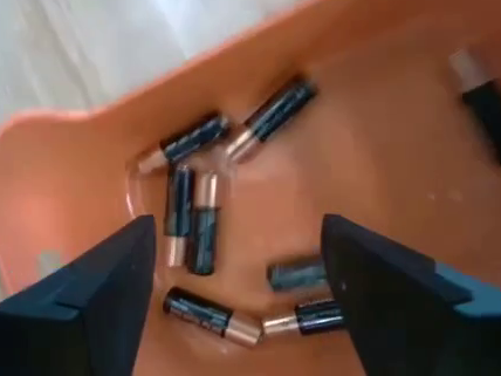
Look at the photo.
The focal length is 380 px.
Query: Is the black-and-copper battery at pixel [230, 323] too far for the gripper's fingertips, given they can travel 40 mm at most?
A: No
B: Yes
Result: B
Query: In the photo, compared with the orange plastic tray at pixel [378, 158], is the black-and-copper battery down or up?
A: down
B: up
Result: A
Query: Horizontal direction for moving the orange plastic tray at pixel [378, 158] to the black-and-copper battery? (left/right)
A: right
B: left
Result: B
